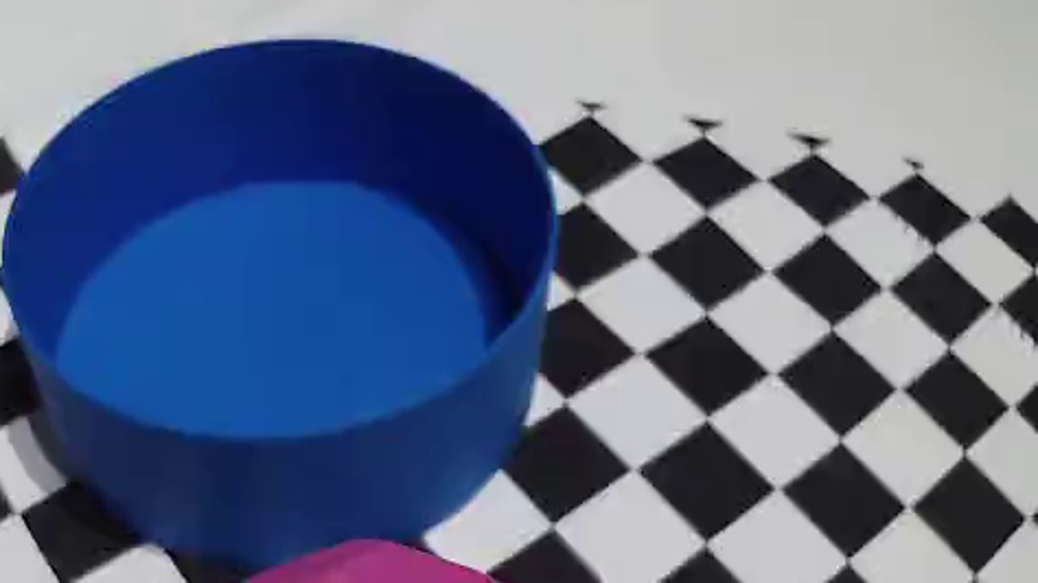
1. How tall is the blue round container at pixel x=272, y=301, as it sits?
0.039 m
